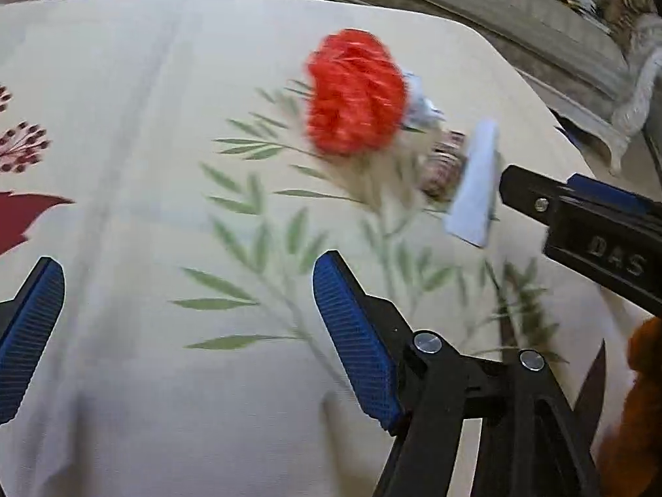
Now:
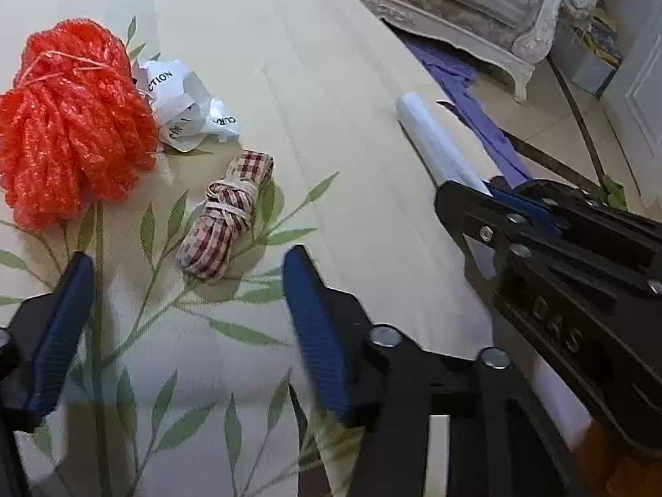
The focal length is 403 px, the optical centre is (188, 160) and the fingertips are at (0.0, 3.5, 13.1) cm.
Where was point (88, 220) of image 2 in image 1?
[361, 157]
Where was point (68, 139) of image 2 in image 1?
[372, 97]
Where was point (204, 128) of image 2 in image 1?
[424, 114]
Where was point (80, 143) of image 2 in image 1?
[383, 100]
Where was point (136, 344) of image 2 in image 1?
[404, 229]
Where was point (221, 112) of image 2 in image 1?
[434, 107]
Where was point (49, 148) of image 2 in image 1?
[362, 100]
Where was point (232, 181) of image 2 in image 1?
[449, 143]
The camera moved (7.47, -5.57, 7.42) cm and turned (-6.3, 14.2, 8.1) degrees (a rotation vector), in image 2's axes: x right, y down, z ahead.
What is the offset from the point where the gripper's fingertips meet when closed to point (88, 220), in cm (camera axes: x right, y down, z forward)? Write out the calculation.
In image 1: (361, 157)
Lens distortion: too large to triangulate
Depth by eye ≈ 14.2 cm
Right of the camera = (x - centre x) × depth / focal length = (88 - 188) × 14.2 / 403 = -3.5 cm
Down from the camera = (y - centre y) × depth / focal length = (220 - 160) × 14.2 / 403 = 2.1 cm
Offset = (right, down, depth) - fingertips = (-3.5, 2.1, 14.2) - (0.0, 3.5, 13.1) = (-3.5, -1.4, 1.1) cm
Between the fingers? maybe
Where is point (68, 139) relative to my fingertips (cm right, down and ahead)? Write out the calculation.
In image 1: (372, 97)
Lens distortion: too large to triangulate
Depth by eye ≈ 11.9 cm
Right of the camera ≈ -3.7 cm
Down from the camera ≈ -0.6 cm
Offset = (right, down, depth) - fingertips = (-3.7, -0.6, 11.9) - (0.0, 3.5, 13.1) = (-3.7, -4.1, -1.2) cm
Between the fingers? no
